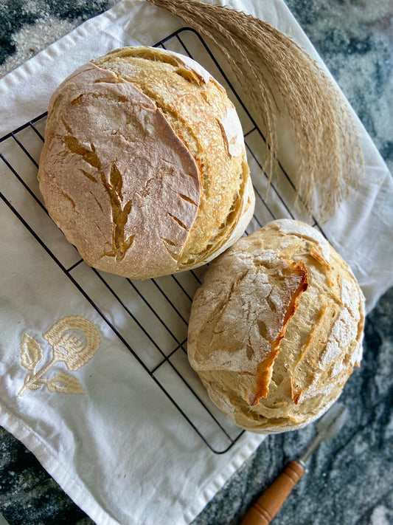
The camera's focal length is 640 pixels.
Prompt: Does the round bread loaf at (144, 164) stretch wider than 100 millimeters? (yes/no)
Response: Yes.

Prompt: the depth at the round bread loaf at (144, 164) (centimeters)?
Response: 60.8 centimeters or so.

